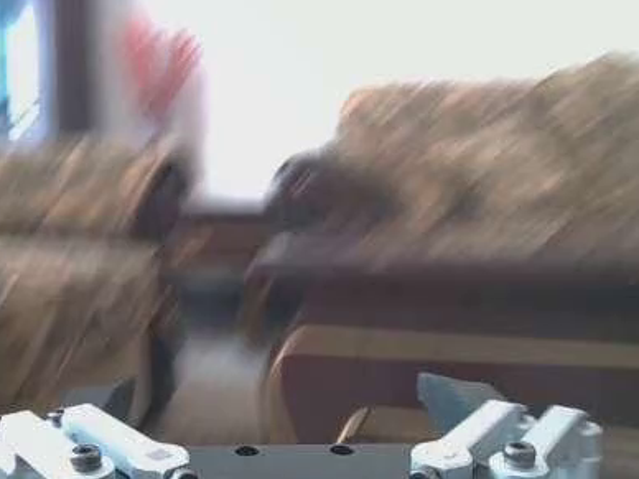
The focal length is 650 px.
### Estimate, in the real 3D scene, the distance from the spot at (560, 395) to the spot at (205, 17). Answer in m. Just the number.
1.85

### What depth would a depth sensor at the camera report for the spot at (300, 407) (m)? Just the number.
0.67

### Camera-to-spot at (270, 10) range (m)? Just the number.
2.15

### What's the spatial distance between the spot at (513, 28) and the spot at (300, 407) (m)? Just the number.
1.74

### Compute the depth of the spot at (513, 28) in camera coordinates. Answer in m. Just the number.
2.07

### Please determine how far apart the spot at (298, 94) and the spot at (270, 10) are. Answer in m. Just the number.
0.29

### Is the spot at (298, 94) farther from the camera than the spot at (429, 315), or is it the other way around?
spot at (298, 94)

### How far is the spot at (560, 395) from me, looking through this camera (m)? Just the number.
0.69

